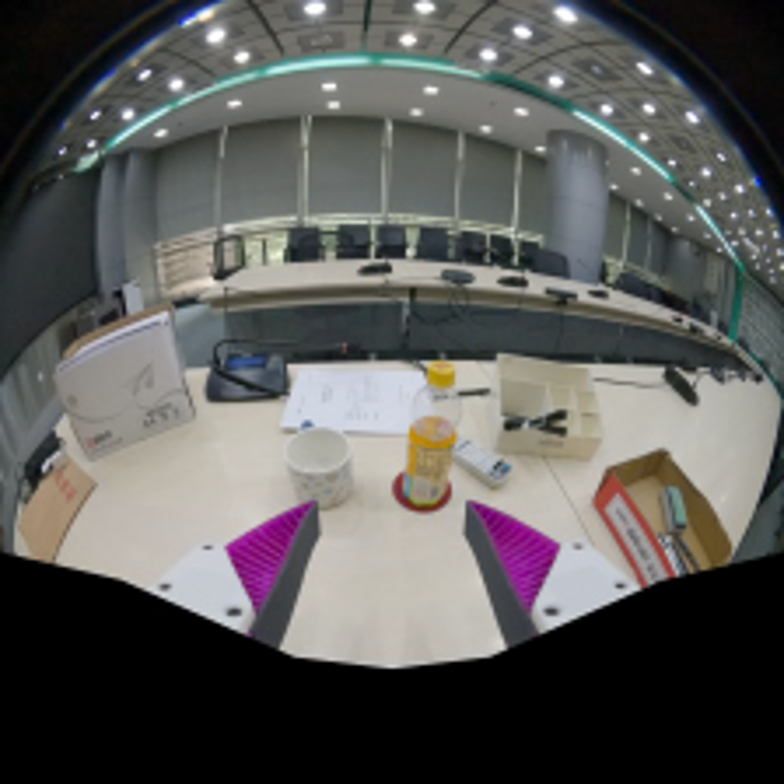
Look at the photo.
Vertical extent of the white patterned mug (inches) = 3
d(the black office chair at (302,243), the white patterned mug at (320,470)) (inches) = 167
